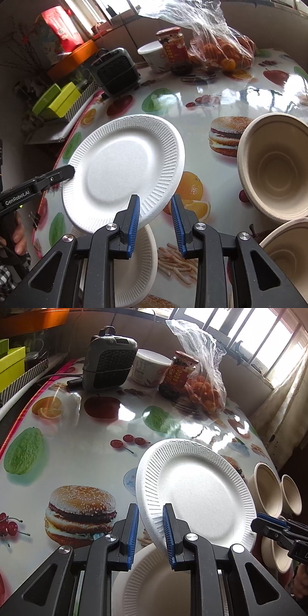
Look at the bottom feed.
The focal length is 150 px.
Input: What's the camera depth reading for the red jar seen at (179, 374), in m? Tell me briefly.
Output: I'd estimate 0.337 m.
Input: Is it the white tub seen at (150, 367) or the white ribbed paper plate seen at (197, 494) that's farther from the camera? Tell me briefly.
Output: The white tub is further away.
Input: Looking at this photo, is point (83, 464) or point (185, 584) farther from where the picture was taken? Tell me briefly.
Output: Point (83, 464) sits farther back.
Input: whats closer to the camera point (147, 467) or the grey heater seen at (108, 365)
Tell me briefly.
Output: That would be point (147, 467).
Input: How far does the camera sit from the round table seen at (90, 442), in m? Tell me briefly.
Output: Maybe 0.227 m.
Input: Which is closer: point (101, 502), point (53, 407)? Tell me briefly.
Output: Point (101, 502).
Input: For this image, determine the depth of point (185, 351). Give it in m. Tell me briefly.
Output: It's 0.359 m away.
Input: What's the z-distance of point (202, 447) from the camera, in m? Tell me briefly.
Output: I'd say 0.212 m.
